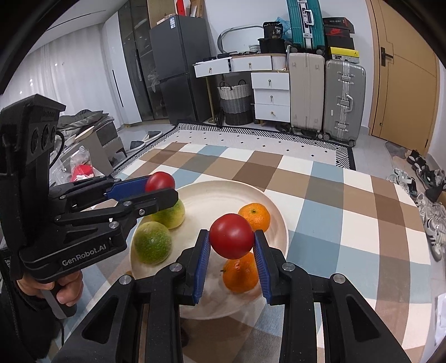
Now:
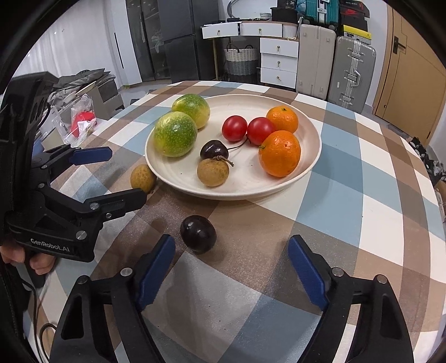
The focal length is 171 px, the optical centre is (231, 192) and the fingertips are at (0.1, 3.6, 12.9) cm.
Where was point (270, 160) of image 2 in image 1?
[231, 284]
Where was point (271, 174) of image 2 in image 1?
[234, 292]
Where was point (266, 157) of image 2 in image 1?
[227, 280]
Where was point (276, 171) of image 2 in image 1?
[237, 290]
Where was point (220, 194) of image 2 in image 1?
[187, 317]
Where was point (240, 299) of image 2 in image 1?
out of view
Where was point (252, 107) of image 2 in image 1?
[228, 195]
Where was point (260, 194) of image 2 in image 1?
[220, 316]
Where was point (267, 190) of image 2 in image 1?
[229, 313]
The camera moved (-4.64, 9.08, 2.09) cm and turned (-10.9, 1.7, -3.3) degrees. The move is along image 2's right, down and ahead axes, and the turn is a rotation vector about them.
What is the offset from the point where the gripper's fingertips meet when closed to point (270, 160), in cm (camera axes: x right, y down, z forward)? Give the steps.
Same point in image 1: (231, 284)
Lens distortion: too large to triangulate
Depth ≈ 15.4 cm
Right of the camera ≈ 3.7 cm
Down from the camera ≈ -3.0 cm
Offset = (right, down, depth) - fingertips = (3.7, -3.0, 15.4) - (0.1, 3.6, 12.9) = (3.6, -6.6, 2.5) cm
Is that point where the fingertips would close? no
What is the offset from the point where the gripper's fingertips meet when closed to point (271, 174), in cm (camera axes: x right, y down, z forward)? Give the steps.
Same point in image 1: (234, 292)
Lens distortion: too large to triangulate
Depth ≈ 16.6 cm
Right of the camera = (x - centre x) * depth / focal length = (271 - 231) * 16.6 / 171 = 3.9 cm
Down from the camera = (y - centre y) * depth / focal length = (174 - 192) * 16.6 / 171 = -1.7 cm
Offset = (right, down, depth) - fingertips = (3.9, -1.7, 16.6) - (0.1, 3.6, 12.9) = (3.8, -5.3, 3.7) cm
Is that point where the fingertips would close? no
